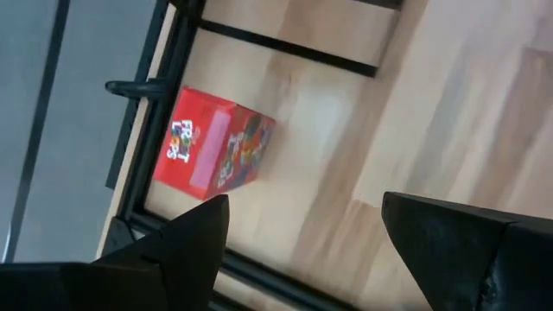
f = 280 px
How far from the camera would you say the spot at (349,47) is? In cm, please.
29.0
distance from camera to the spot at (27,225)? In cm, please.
152.7
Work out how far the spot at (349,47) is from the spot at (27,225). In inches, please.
77.8
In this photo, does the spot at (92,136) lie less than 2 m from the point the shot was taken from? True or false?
True.
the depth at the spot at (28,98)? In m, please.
1.488
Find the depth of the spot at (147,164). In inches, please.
13.1
